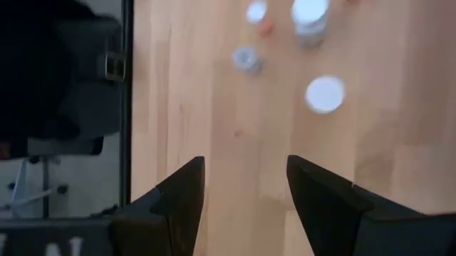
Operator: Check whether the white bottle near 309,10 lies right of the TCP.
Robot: Yes.
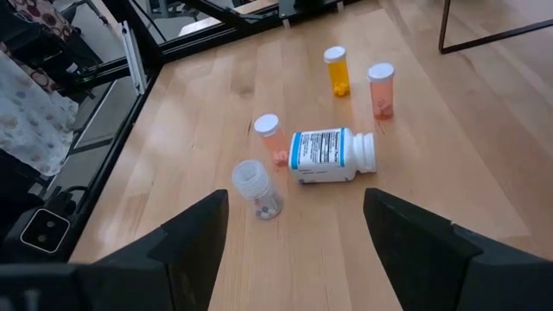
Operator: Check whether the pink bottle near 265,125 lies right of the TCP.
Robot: No.
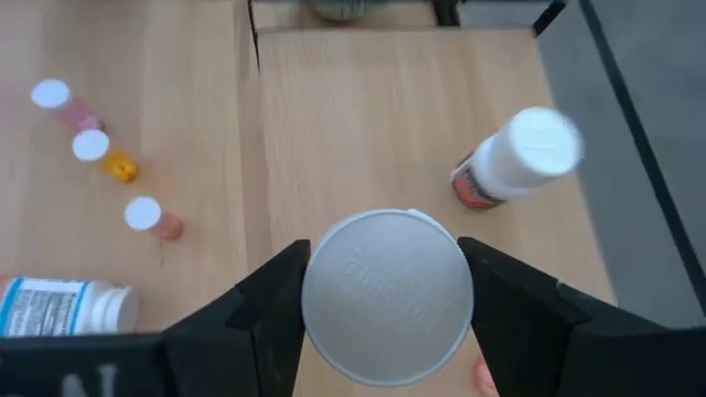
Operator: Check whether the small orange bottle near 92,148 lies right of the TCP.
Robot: No.
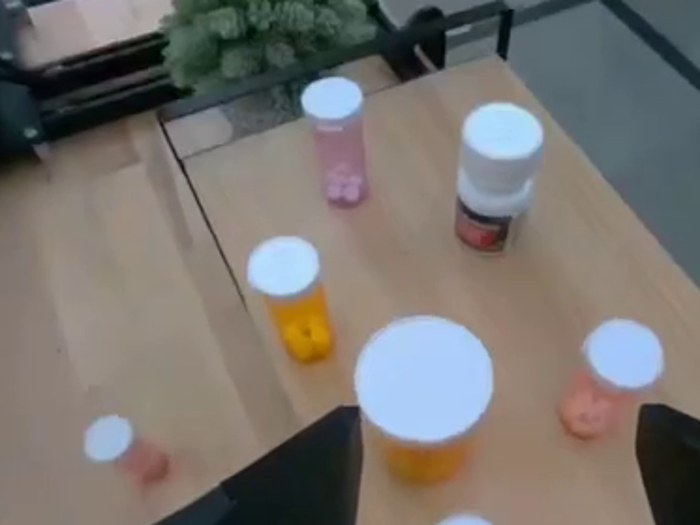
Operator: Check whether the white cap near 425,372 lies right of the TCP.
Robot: No.
